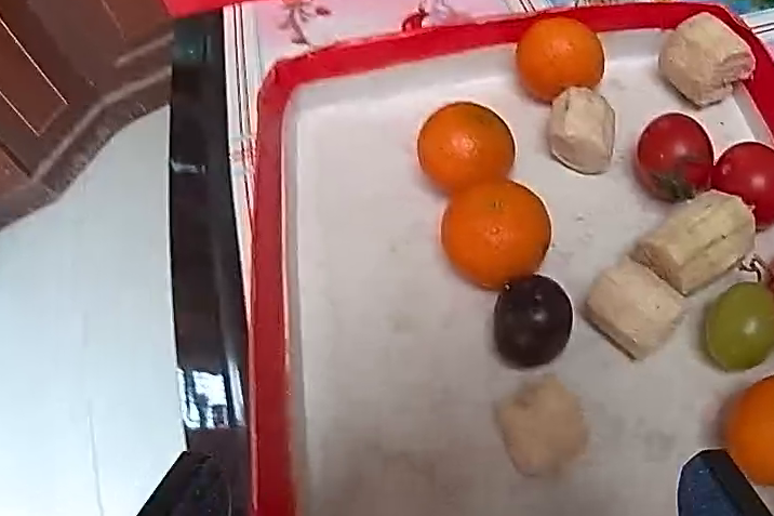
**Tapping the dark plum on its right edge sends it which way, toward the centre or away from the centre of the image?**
Toward the centre

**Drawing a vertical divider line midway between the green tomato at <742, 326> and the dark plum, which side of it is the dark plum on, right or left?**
Left

